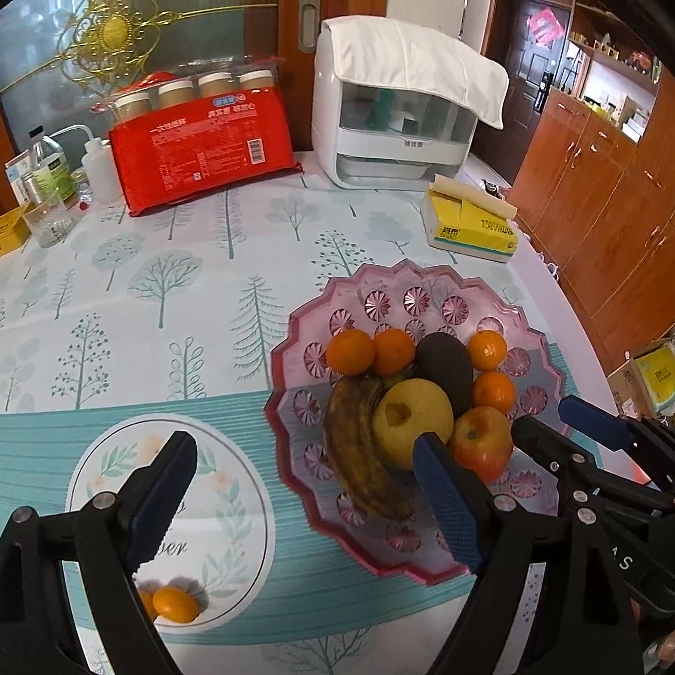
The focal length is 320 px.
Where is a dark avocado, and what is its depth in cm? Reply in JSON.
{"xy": [442, 362], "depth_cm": 25.4}
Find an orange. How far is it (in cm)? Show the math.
Position in the image: (393, 345)
Edge pixels: (393, 374), (394, 329)
Span in the image = sqrt((394 - 393)**2 + (374 - 329)**2) = 45 px
Actual span ~ 3.9 cm
Depth = focal length * actual span / span in the image = 320 * 3.9 / 45 = 27.7 cm
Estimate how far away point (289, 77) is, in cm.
42.1
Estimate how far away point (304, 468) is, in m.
0.200
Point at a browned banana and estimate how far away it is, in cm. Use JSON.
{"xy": [361, 474], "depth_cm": 19.6}
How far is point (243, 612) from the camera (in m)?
0.191
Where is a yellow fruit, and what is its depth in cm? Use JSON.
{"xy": [177, 605], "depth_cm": 17.0}
